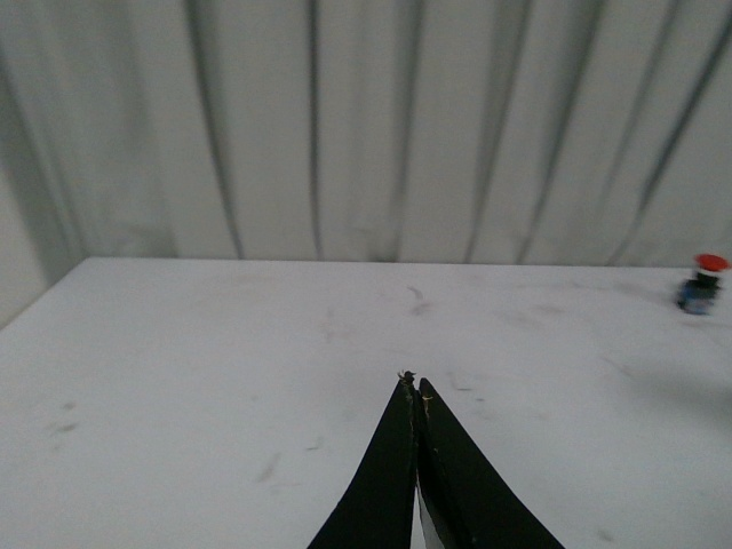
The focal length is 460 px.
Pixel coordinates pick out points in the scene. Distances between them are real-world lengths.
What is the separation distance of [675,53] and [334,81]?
399 mm

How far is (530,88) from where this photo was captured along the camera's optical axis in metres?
0.545

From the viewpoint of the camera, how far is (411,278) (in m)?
0.674

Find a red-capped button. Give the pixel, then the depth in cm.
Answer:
(703, 280), 58.2 cm

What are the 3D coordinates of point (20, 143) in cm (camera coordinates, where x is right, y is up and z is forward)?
(-44.4, 17.6, 58.0)

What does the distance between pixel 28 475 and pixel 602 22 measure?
2.365 feet

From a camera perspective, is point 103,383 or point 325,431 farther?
point 103,383

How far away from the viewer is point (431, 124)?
0.565m

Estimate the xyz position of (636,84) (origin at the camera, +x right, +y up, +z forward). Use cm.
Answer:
(32.0, 23.3, 53.6)

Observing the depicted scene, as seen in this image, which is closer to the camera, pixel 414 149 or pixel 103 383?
pixel 103 383

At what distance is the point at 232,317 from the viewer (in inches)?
22.94

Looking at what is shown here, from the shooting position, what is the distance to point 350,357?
0.521 metres

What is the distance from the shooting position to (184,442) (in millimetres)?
414

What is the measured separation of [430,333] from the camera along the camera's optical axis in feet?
1.843

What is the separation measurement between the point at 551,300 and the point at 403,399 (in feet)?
1.963

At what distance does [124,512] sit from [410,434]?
1.223 feet

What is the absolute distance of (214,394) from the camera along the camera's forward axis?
0.469 meters

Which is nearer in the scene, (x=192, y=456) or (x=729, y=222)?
(x=192, y=456)
